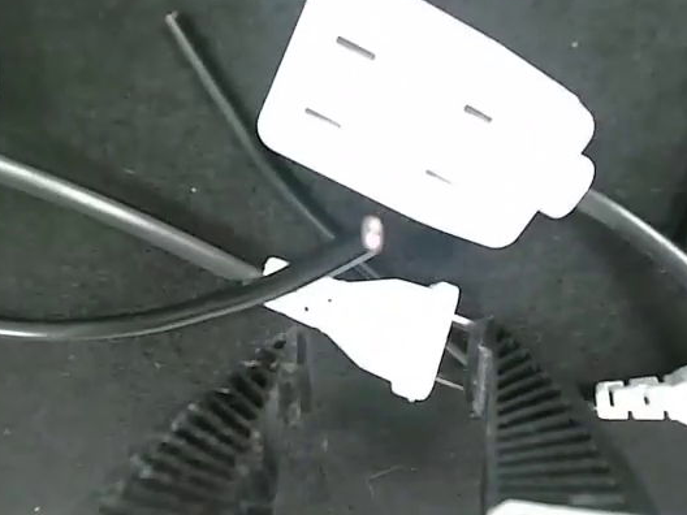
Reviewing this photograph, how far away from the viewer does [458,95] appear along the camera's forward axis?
0.312 ft

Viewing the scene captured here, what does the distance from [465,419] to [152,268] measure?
0.086 meters

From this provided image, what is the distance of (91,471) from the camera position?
6.67 inches

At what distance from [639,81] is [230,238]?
0.088 metres

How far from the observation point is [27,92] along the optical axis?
0.389 ft

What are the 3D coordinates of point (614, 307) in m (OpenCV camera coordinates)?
(0.061, 0.011, 0.133)

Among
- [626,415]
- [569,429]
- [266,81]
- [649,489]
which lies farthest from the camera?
[649,489]

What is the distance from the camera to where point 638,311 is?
133mm

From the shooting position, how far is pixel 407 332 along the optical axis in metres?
0.121

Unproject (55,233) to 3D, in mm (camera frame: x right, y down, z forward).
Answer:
(-64, -5, 133)

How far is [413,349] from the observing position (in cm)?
12.1

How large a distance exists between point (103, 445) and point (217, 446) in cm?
8.6

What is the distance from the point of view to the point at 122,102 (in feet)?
0.388

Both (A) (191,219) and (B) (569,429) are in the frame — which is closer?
(B) (569,429)

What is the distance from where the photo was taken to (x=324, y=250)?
0.124 meters

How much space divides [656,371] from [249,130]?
0.110 m

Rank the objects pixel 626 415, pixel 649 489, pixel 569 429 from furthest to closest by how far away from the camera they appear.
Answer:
pixel 649 489 > pixel 626 415 > pixel 569 429

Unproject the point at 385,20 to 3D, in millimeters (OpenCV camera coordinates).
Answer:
(6, -36, 90)

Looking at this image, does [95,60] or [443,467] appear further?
[443,467]

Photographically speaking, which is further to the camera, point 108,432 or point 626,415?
point 108,432

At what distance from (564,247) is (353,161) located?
0.055m

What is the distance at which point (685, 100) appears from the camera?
11.2cm

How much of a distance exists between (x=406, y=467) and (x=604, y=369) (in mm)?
58
